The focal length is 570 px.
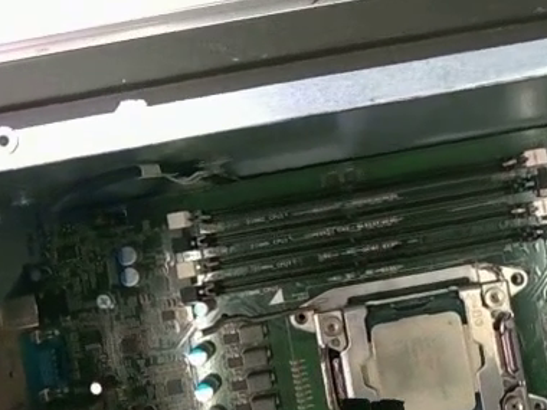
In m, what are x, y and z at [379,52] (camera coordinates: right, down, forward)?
(0.018, -0.026, 0.098)

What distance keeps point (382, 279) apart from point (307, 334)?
4.0 centimetres

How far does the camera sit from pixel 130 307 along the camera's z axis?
0.253m

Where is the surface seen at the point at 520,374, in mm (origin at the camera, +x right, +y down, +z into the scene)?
(103, 71, 229)

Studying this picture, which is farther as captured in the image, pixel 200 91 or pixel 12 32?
pixel 12 32

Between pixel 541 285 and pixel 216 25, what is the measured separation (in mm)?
196

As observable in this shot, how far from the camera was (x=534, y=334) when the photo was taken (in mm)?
234

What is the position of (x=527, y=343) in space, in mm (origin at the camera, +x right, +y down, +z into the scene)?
(109, 59, 234)

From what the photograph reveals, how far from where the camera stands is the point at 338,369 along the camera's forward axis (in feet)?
0.777

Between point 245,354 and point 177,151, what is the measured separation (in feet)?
0.299

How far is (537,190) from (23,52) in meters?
0.246

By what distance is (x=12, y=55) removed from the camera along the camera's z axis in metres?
0.287

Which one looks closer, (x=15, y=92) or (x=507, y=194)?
(x=15, y=92)

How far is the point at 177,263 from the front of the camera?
233mm

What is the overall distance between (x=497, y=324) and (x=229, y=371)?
0.377ft

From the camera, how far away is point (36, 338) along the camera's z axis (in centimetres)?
25.1

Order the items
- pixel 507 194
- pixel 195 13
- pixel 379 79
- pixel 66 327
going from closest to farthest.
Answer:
pixel 379 79 < pixel 507 194 < pixel 66 327 < pixel 195 13

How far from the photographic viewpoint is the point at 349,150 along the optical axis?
23.0 cm

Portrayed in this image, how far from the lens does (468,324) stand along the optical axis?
23.0cm

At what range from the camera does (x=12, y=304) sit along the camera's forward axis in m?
0.232

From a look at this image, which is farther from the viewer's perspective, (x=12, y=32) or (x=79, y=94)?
(x=12, y=32)

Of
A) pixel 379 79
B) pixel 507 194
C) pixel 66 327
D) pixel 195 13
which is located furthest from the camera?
pixel 195 13

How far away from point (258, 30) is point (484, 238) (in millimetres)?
171
